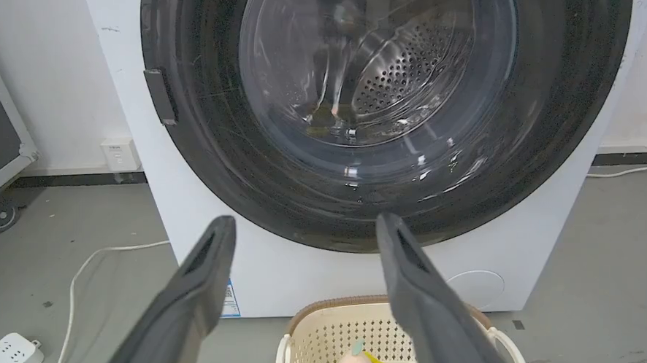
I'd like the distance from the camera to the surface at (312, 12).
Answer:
41.2cm.
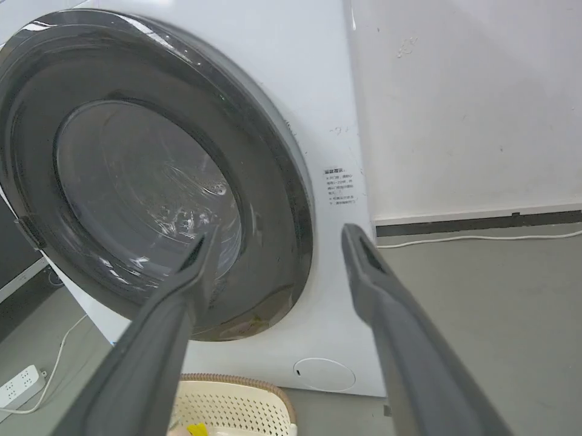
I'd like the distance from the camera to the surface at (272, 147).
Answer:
28.7cm.
